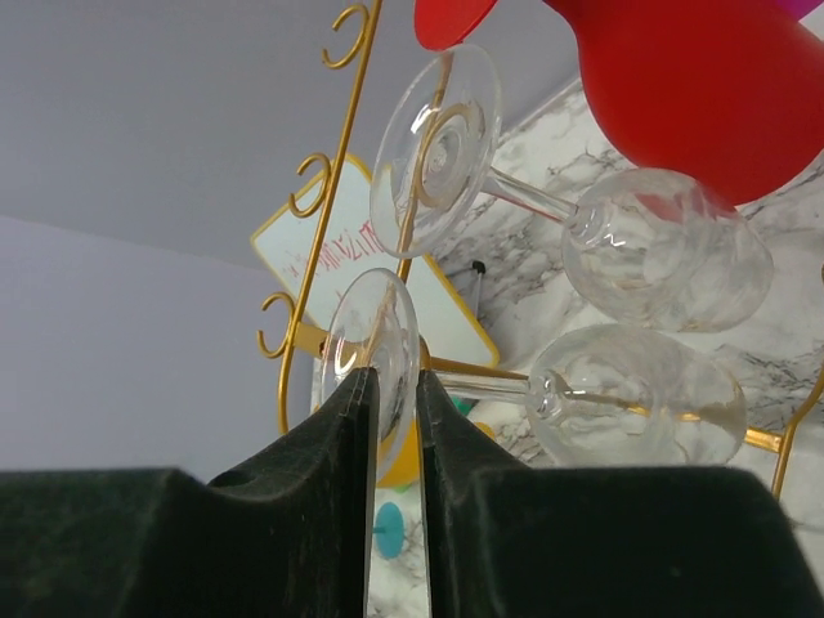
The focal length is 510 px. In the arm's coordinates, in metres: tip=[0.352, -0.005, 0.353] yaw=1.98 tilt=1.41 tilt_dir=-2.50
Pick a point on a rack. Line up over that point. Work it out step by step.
Rack: pixel (307, 337)
Going straight down, the gripper lands: right of the picture
Error right in the picture ≈ -0.081 m
Error up in the picture ≈ 0.040 m
Picture right, in the arm's axes = (cos(yaw), sin(yaw)) = (cos(1.98), sin(1.98)) = (-0.398, 0.917)
Picture up, in the arm's axes = (-sin(yaw), cos(yaw)) = (-0.917, -0.398)
Move = error right × picture right + error up × picture up = -0.081 × (-0.398, 0.917) + 0.040 × (-0.917, -0.398) = (-0.004, -0.090) m
New position = tip + move = (0.352, -0.005) + (-0.004, -0.090) = (0.348, -0.095) m
Distance to move = √((-0.004)² + (-0.090)²) = 0.090 m
Lined up to begin with (within 0.02 m)? 0.090 ≥ 0.02, so no
